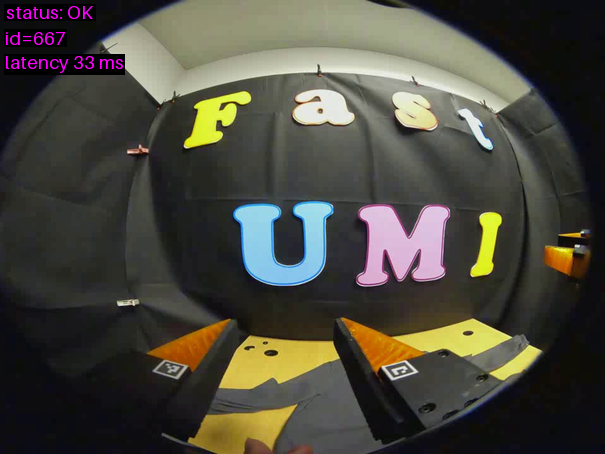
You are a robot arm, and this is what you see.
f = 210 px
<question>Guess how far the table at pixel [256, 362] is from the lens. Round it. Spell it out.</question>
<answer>fifty-five centimetres</answer>
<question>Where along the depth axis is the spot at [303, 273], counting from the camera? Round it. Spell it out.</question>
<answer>sixty-six centimetres</answer>
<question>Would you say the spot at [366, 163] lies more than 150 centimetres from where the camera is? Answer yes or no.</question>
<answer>no</answer>
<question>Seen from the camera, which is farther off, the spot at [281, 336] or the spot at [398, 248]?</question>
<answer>the spot at [281, 336]</answer>
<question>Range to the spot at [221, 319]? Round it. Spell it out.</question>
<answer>seventy-two centimetres</answer>
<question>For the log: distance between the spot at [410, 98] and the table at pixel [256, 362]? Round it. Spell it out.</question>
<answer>one hundred thirty-five centimetres</answer>
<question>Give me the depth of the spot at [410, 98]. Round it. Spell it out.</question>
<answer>sixty-two centimetres</answer>
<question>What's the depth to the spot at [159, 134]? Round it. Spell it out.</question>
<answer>sixty-seven centimetres</answer>
